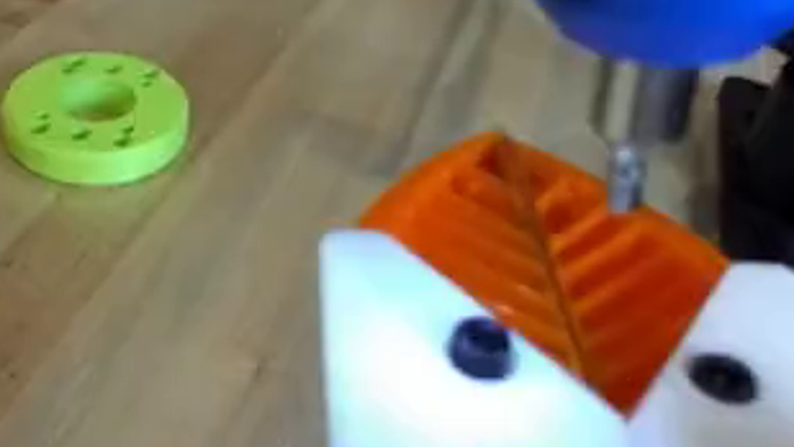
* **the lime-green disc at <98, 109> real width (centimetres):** 8.7
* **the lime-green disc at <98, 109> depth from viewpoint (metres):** 0.467
